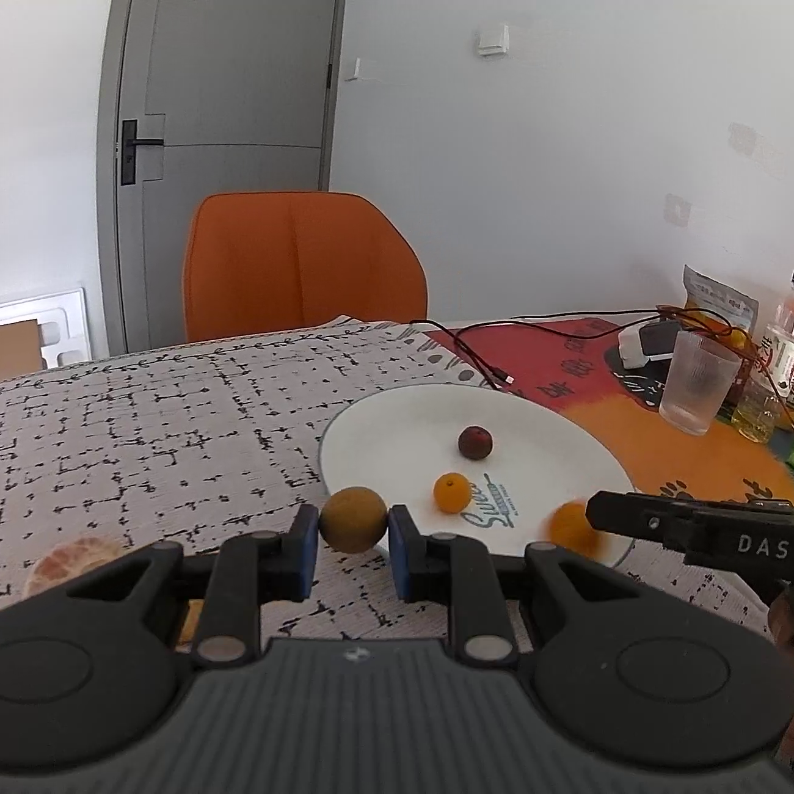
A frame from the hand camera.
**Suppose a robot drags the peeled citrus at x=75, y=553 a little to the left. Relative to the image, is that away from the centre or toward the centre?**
away from the centre

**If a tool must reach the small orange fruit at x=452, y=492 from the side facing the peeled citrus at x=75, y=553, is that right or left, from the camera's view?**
left

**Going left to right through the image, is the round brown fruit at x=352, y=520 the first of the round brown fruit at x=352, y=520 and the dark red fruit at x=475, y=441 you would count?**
yes

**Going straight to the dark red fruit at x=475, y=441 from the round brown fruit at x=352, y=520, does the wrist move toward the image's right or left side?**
right

